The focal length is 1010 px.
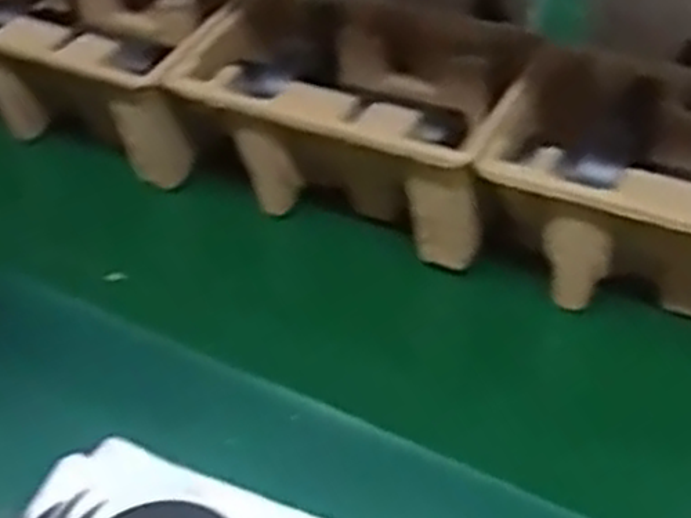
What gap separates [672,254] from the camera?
1.990ft

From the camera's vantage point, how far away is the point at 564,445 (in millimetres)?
730

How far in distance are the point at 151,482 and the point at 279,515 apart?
0.072 m

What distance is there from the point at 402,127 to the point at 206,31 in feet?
0.579

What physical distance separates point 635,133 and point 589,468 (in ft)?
0.821

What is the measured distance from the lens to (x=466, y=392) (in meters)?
0.731

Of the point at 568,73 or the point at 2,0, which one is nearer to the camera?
the point at 568,73

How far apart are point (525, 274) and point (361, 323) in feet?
0.403

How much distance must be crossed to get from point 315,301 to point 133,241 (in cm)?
14.8

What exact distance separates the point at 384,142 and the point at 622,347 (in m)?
0.221

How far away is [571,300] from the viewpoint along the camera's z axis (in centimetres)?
63.8

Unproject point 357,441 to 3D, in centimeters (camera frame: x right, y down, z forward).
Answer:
(0.7, 10.7, 59.0)

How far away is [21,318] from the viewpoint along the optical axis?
641 mm

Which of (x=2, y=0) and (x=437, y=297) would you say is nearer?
(x=437, y=297)

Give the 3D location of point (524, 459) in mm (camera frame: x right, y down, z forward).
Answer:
(131, 147, 740)

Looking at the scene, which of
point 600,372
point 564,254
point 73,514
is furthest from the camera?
point 600,372

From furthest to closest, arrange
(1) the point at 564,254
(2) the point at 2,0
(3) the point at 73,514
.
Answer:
(2) the point at 2,0
(1) the point at 564,254
(3) the point at 73,514

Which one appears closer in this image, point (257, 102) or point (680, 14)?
point (257, 102)

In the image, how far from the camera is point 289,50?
707 millimetres

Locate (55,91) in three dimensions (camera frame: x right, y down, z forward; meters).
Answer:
(-0.214, -0.123, 0.751)

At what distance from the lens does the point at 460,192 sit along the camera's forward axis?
0.618m

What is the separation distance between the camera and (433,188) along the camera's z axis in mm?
620

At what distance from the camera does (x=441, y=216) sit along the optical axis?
2.097 ft
